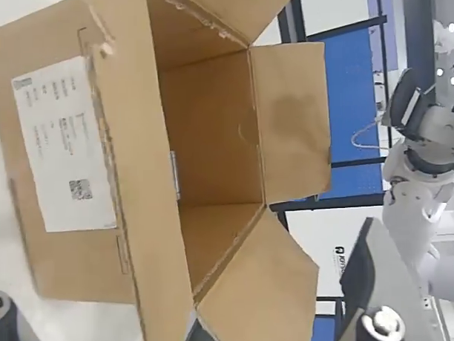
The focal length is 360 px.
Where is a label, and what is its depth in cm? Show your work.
Location: (54, 96)
Edges: (48, 67), (79, 229)
Size in the image = sqrt((79 - 48)^2 + (229 - 67)^2) = 165 px
True size: about 12.5 cm
Distance = focal length * true size / size in the image = 360 * 12.5 / 165 = 27.3 cm
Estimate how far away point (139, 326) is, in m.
0.465
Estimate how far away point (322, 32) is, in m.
2.726
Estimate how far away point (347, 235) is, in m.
3.475
